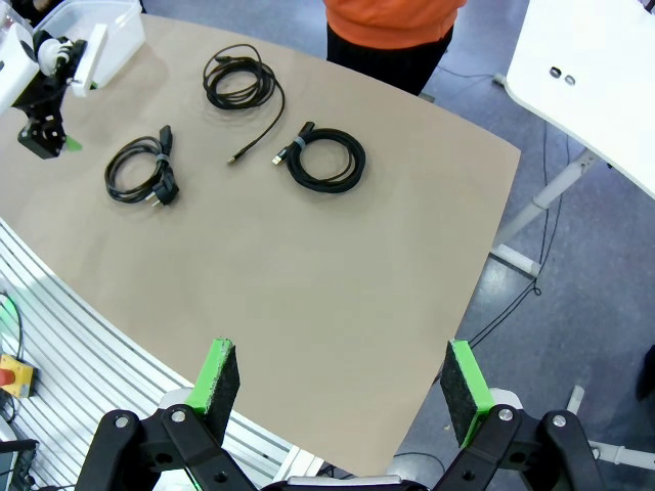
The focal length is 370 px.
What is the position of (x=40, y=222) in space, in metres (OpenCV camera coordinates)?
(-0.549, -0.061, 0.556)

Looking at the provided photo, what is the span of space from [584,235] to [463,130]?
1.312 meters

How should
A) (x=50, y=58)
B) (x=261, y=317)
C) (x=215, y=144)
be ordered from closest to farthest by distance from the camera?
(x=50, y=58), (x=261, y=317), (x=215, y=144)

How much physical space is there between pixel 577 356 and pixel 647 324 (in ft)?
1.700

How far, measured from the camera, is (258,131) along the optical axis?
602 millimetres

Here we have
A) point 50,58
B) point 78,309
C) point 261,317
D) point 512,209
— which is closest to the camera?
point 50,58

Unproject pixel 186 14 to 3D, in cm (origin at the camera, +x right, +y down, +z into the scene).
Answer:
(-94.0, -158.3, 197.8)

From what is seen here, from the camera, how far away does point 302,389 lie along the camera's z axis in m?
0.479

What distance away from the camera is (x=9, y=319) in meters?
0.643

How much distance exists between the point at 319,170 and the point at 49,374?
70.6 centimetres

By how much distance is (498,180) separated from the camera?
1.890 feet

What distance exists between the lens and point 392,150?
1.934 ft

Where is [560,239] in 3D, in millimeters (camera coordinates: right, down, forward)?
(1050, -66, 1468)

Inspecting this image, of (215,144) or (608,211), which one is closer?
(215,144)

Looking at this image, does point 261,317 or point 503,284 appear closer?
point 261,317

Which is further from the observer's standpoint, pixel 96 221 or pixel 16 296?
pixel 16 296

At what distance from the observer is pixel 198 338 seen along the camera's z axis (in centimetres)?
49.9

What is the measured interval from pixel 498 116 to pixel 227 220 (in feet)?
5.423

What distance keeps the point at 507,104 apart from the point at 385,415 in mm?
1807

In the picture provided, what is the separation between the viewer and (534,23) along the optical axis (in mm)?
737

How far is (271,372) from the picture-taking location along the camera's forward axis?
0.486 meters

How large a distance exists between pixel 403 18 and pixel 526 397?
139.5 centimetres

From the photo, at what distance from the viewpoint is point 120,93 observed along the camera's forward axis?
2.102 feet
